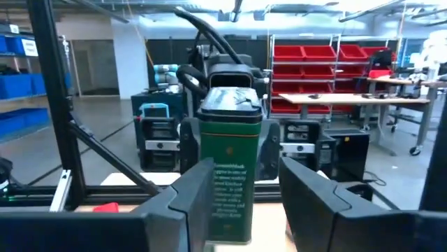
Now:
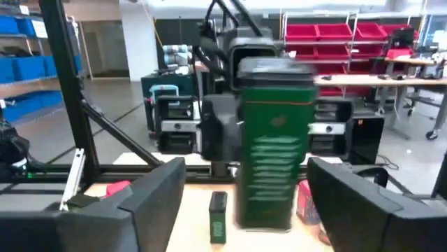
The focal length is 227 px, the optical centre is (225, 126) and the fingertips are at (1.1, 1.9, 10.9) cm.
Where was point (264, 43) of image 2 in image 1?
[239, 70]
